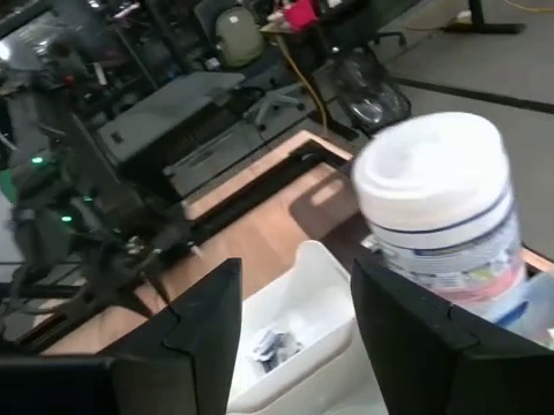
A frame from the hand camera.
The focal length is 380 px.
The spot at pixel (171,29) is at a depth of 1.40 meters.
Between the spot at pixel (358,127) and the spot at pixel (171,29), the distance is 1.06 meters.
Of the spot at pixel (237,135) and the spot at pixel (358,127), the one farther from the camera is the spot at pixel (237,135).
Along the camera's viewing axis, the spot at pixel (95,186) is 0.64 meters out.
